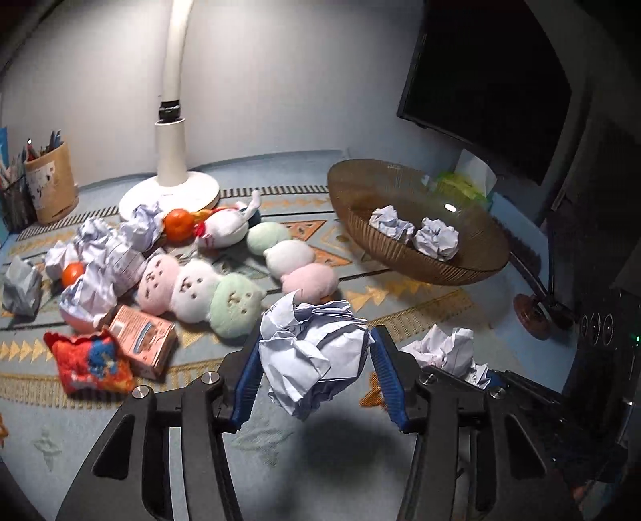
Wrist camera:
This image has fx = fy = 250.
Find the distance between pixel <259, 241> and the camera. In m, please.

0.247 m

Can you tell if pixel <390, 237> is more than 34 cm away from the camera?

Nope

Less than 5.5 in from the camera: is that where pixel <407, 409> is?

Yep

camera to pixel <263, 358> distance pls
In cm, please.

9.2 cm

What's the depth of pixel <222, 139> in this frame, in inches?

14.6 in

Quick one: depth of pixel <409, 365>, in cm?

8.6 cm

